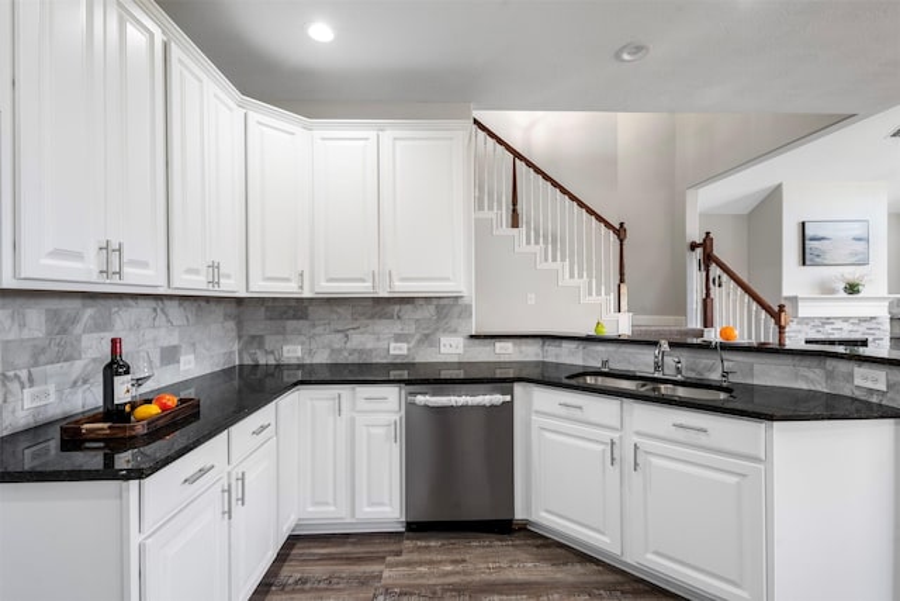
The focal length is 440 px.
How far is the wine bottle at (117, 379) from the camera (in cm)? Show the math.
Opposite edges: (117, 337), (117, 422)
Real size ≈ 30.9 cm
Size in pixels = 422 − 337 = 85 px
Depth = focal length × real size / size in pixels = 440 × 30.9 / 85 = 160.0 cm
